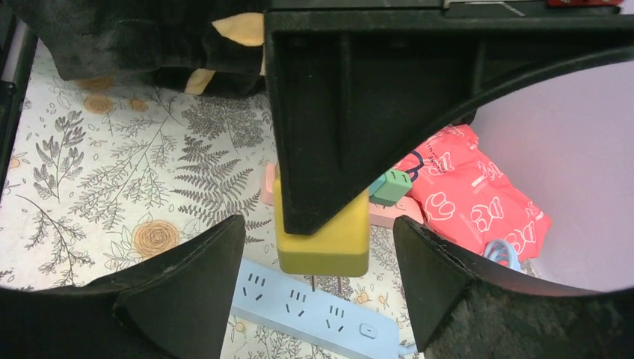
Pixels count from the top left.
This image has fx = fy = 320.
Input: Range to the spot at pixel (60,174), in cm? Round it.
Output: 29 cm
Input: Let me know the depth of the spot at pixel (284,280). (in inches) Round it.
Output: 12 in
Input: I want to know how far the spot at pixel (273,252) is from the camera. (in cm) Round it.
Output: 35 cm
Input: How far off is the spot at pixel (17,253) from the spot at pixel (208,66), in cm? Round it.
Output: 24 cm
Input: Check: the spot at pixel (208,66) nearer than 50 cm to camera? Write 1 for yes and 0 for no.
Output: 1
